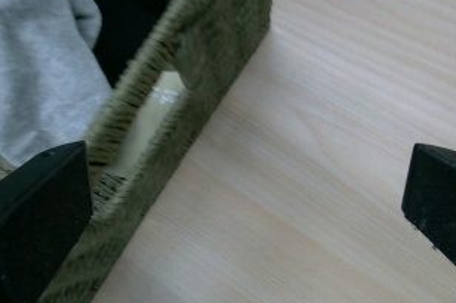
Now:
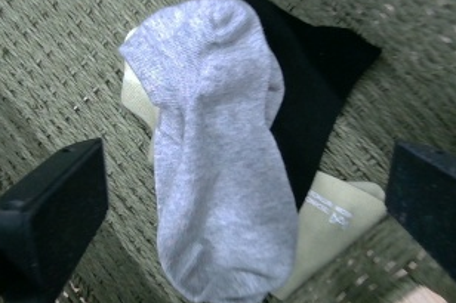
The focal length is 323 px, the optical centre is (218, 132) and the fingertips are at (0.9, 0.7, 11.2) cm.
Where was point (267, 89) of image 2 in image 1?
[70, 8]
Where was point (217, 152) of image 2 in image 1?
[32, 55]
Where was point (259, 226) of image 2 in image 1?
[79, 102]
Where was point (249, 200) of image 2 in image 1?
[67, 85]
